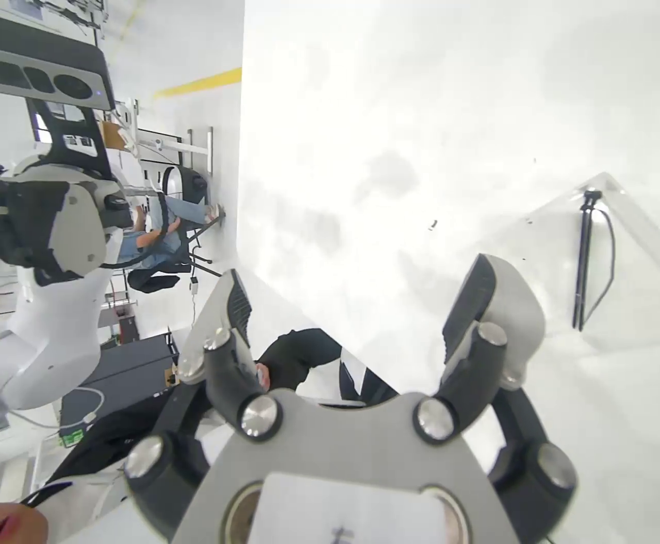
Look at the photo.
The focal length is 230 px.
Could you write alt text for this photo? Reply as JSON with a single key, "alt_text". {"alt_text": "View from above a robot gripper over a white tabletop, with a robot arm and a seated person in the background at left."}
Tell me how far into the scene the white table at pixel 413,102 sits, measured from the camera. ~233 millimeters
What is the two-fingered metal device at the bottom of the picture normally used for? Grasping and picking up objects
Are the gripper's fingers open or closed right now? Open
